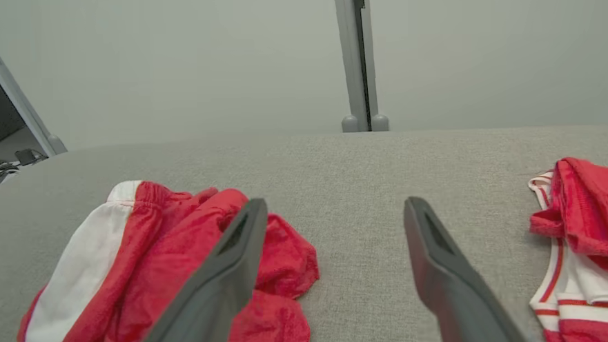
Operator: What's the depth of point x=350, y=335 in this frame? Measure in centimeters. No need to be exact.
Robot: 22 cm
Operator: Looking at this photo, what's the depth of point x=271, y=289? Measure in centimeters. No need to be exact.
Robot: 24 cm
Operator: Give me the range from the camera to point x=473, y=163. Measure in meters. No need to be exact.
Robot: 0.35 m
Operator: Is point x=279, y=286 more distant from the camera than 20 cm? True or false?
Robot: true
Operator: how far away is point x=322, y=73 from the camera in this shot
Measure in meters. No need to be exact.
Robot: 0.78 m
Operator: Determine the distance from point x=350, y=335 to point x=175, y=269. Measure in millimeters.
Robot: 117 mm
